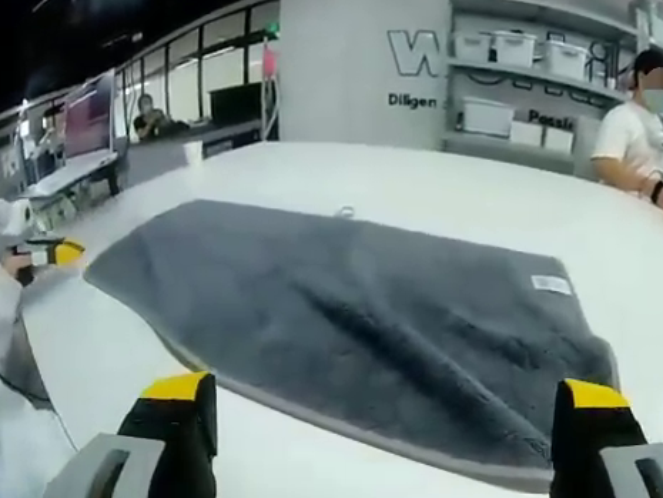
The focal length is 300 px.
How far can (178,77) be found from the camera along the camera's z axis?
4.069 metres

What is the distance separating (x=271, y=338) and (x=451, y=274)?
21.5cm

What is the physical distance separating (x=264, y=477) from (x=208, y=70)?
4970 mm

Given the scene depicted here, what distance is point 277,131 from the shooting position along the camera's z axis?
3012 mm

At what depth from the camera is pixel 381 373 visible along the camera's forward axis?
221mm

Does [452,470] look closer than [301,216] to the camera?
Yes

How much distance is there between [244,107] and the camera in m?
3.567

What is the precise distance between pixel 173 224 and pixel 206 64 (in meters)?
4.574

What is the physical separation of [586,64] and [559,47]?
79.2cm

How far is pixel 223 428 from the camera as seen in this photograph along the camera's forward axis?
0.186 meters

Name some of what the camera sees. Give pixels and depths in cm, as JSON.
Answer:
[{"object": "small white label", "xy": [552, 284], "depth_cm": 29.5}]

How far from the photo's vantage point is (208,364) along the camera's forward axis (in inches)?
9.20

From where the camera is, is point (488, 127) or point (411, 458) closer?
point (411, 458)

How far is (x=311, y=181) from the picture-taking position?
0.714m

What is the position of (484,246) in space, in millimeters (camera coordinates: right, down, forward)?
(217, -4, 392)

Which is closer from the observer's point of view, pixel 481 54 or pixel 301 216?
pixel 301 216

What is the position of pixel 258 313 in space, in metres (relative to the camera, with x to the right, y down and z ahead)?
(-0.074, 0.064, 0.294)

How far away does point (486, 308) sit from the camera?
27.3 cm
